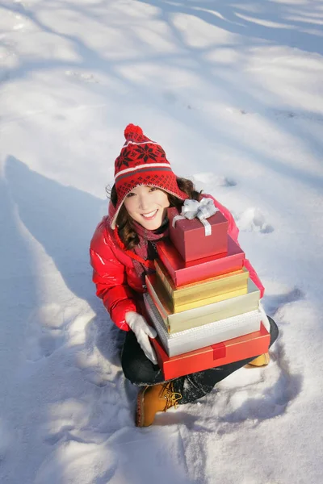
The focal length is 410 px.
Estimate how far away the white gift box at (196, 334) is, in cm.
120.6
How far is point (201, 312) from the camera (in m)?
1.163
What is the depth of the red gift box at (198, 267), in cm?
109.0
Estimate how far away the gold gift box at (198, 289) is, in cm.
111.6
